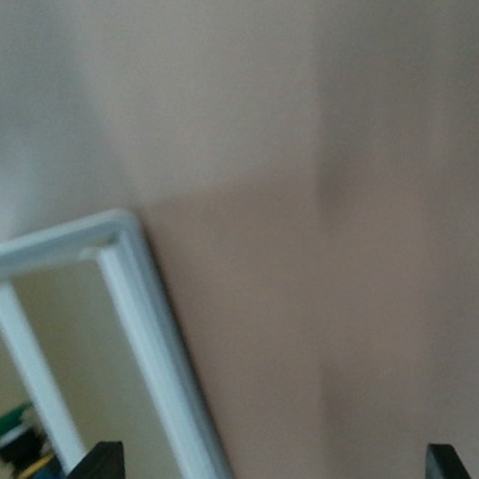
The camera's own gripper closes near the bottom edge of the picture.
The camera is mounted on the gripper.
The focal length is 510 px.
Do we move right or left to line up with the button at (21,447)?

left

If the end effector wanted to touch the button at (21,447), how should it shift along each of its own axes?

Left by 0.185 m, down by 0.069 m, forward by 0.176 m

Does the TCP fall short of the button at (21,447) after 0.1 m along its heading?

Yep

